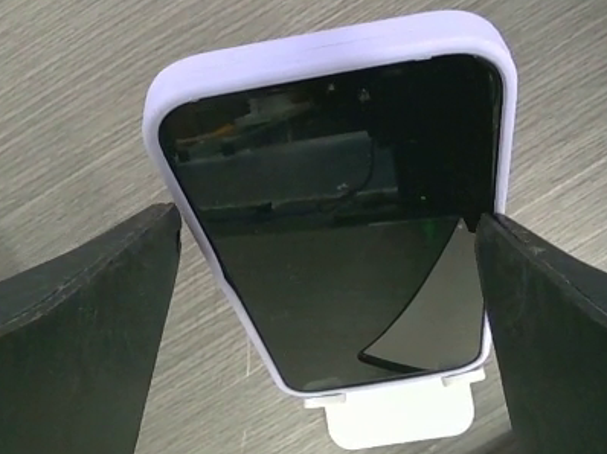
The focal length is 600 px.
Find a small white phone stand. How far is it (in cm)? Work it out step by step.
Pixel: (403, 413)
Endpoints: (328, 428), (473, 401)
Span in pixels = √((473 − 328)² + (428 − 401)²) = 147 px
Physical span ≈ 6.6 cm
Distance from the camera = focal length × physical span / span in pixels = 600 × 6.6 / 147 = 26.9 cm
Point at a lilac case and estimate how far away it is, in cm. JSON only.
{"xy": [334, 204], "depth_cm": 13.6}
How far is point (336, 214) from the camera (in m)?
0.138
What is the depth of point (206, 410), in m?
0.279
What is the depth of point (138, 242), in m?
0.120
